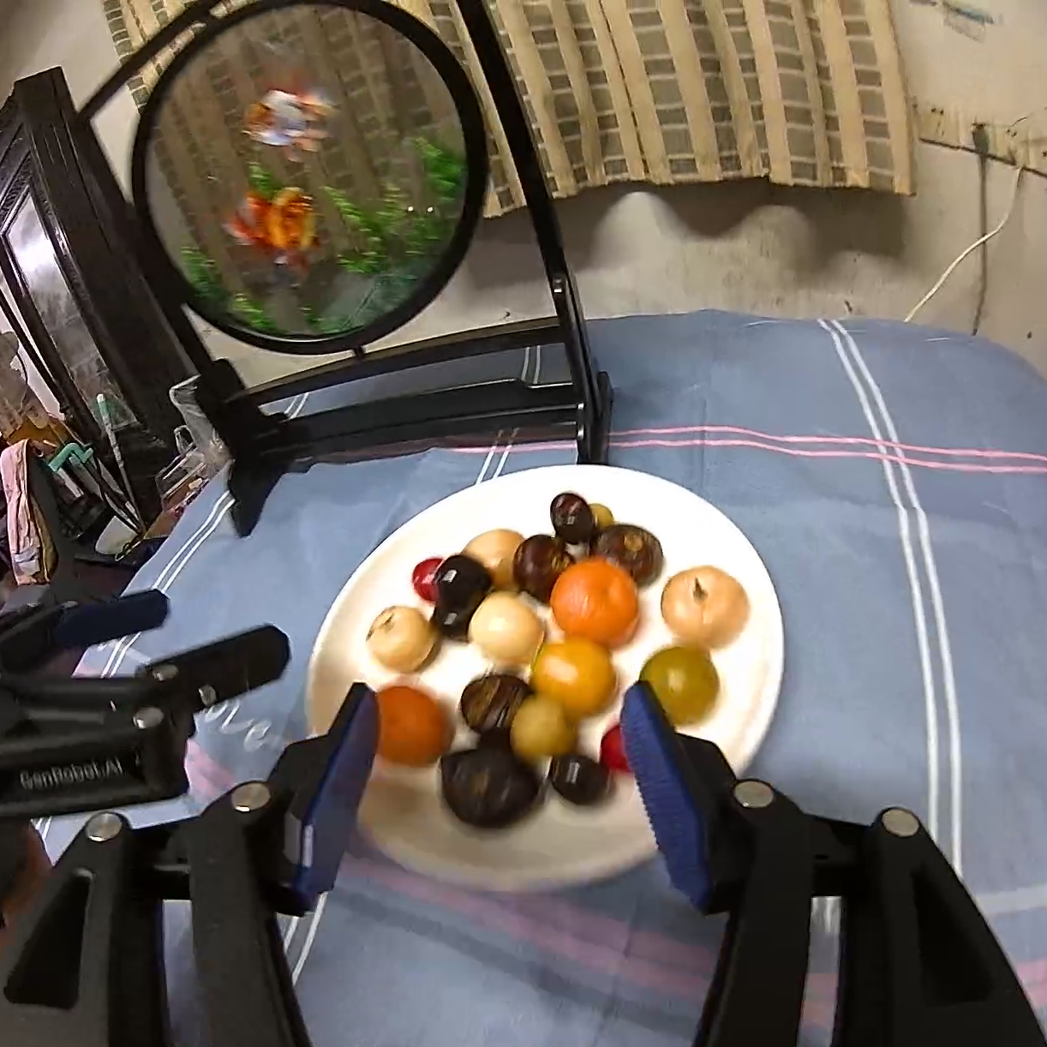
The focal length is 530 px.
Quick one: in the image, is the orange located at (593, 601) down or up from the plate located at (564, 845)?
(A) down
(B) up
B
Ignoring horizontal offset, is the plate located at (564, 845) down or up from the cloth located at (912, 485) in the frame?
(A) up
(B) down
B
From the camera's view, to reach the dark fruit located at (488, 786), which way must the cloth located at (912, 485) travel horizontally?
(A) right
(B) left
B
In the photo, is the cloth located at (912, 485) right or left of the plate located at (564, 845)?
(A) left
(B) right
B
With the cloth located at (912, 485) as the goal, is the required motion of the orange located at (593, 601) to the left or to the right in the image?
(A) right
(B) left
A
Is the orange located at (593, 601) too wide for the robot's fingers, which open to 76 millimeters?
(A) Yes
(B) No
B
